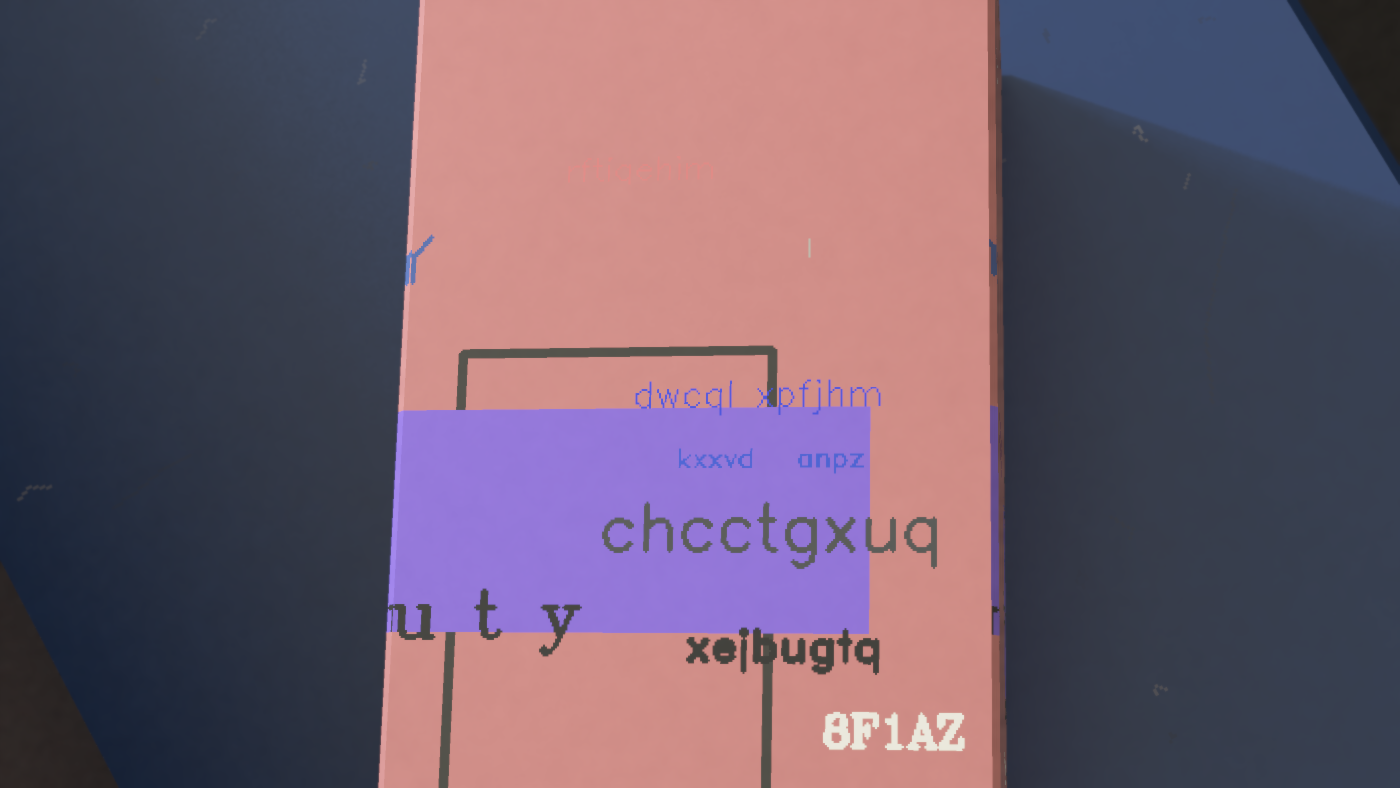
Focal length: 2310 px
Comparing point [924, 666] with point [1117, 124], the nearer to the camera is point [924, 666].
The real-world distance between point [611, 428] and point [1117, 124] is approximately 0.114 m.
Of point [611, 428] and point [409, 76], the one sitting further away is point [409, 76].
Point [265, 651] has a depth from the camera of 0.328 m.
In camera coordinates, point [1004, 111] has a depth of 0.331 m.
